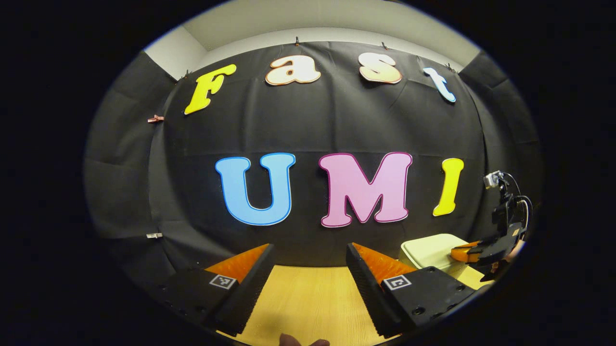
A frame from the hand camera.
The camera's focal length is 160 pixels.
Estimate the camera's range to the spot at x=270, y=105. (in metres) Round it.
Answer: 0.53 m.
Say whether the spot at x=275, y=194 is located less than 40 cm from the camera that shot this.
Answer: No.
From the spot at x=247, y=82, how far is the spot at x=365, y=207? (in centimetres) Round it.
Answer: 79 cm.
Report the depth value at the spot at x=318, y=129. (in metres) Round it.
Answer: 0.53 m.
